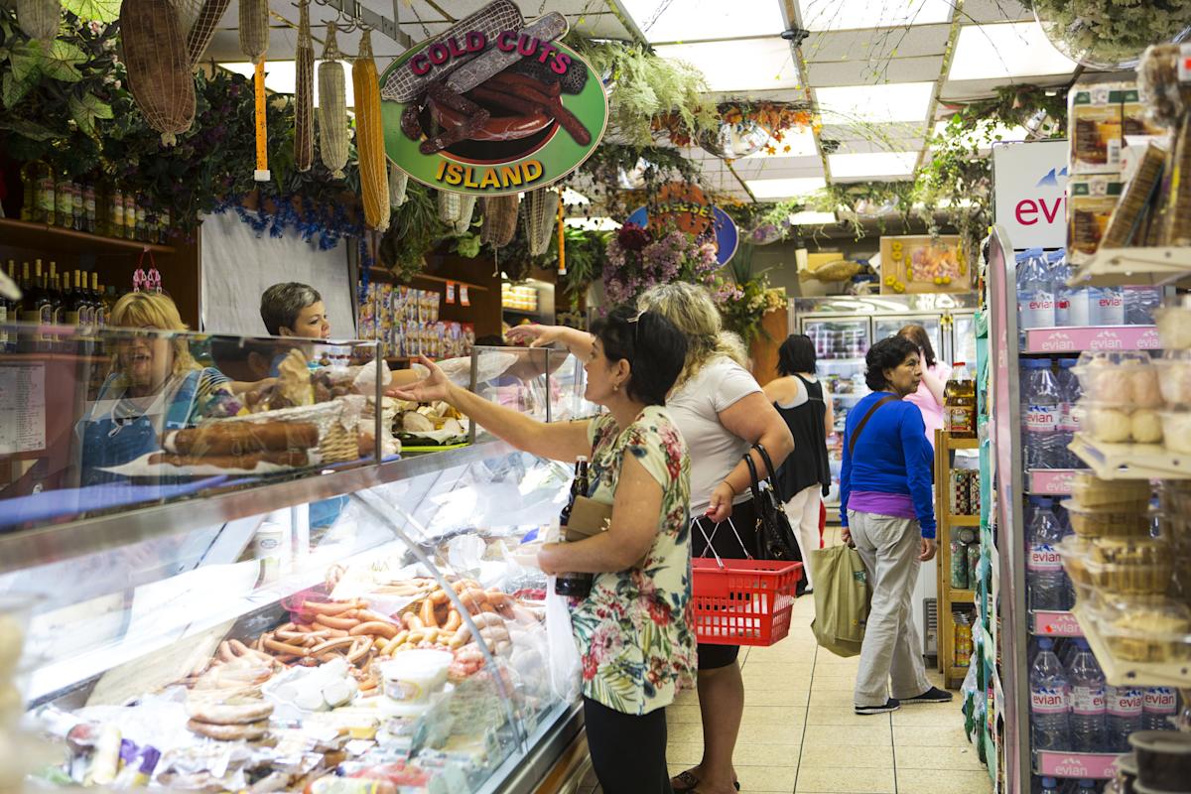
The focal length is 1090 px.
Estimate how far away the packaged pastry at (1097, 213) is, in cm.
182.2
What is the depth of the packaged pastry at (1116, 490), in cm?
199.0
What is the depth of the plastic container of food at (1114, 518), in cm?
198.4
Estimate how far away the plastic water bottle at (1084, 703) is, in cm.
325.2
